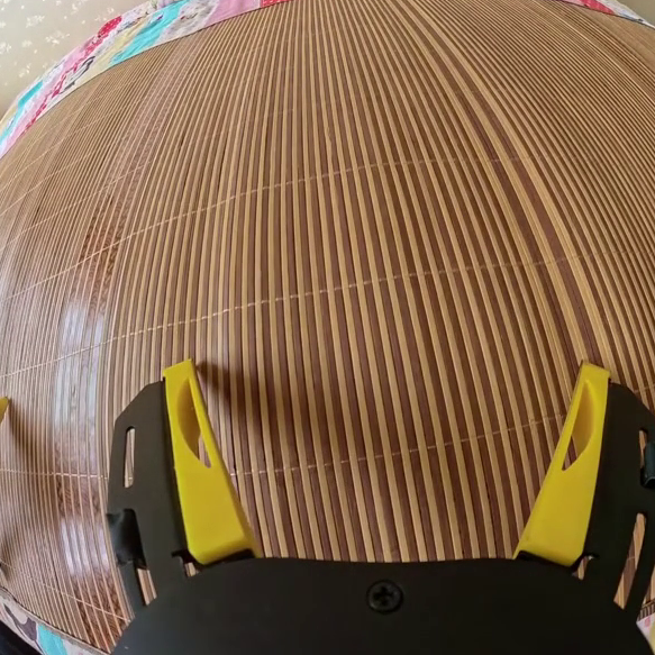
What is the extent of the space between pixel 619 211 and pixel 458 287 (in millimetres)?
117

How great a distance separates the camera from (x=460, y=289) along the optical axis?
126 mm

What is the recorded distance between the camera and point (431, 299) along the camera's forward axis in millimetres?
127

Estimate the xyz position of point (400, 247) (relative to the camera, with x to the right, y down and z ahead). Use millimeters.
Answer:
(32, -37, 139)

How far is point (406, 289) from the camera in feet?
0.43

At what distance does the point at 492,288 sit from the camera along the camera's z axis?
0.403ft

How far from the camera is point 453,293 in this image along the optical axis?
12.6 centimetres

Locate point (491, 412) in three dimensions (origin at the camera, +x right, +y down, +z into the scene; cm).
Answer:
(6.3, 3.3, 10.8)

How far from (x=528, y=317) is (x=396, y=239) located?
0.07 metres

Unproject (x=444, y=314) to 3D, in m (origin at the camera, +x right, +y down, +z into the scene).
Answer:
(0.048, -0.006, 0.124)

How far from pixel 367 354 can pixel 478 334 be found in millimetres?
46

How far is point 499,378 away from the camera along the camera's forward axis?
11.0 centimetres

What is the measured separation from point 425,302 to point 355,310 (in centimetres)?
3.0

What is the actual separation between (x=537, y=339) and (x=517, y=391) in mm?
24

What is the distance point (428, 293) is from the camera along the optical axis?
0.13 meters

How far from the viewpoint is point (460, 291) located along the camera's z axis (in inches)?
4.95

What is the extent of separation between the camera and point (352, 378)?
4.90 inches
